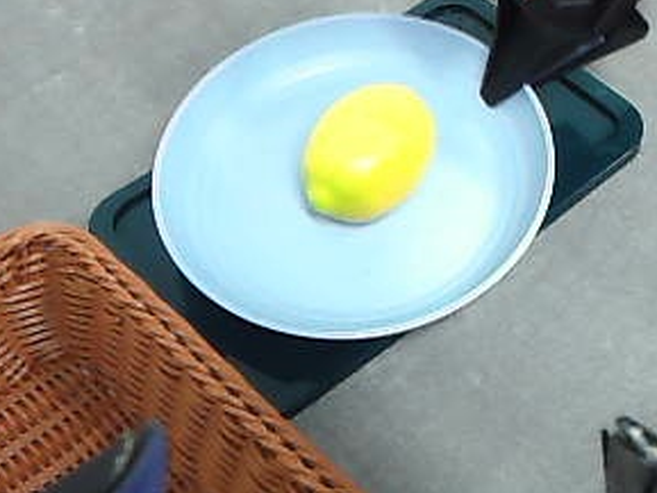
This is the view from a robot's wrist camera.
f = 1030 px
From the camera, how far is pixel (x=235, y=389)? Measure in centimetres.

41.5cm

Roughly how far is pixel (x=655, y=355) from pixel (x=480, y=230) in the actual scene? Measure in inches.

4.1in

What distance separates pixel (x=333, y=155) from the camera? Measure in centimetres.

49.2cm

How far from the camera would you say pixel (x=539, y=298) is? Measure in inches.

19.6in

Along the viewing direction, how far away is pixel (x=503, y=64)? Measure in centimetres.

53.0cm

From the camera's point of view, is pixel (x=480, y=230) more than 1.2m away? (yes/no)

no

